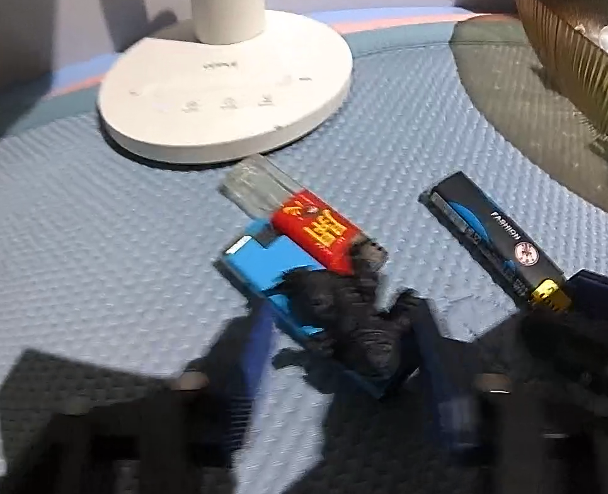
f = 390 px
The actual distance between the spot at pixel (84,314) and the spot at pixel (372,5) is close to 321 millimeters.
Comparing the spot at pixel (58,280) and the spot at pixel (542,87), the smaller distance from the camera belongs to the spot at pixel (58,280).
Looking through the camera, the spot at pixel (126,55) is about 216 millimeters away.
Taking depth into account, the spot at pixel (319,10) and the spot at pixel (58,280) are 283 millimeters apart.
